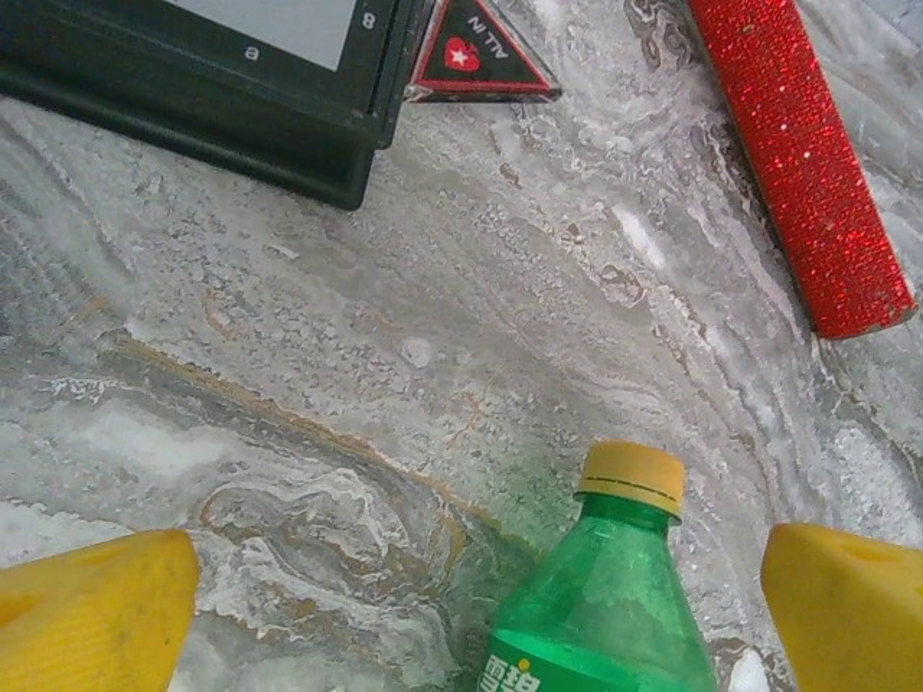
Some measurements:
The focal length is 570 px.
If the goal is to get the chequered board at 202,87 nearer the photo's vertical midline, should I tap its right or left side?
Left
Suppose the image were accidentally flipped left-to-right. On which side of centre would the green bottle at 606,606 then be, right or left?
Left
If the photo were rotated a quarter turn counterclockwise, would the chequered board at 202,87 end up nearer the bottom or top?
Bottom
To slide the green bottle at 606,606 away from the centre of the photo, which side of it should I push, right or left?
Left
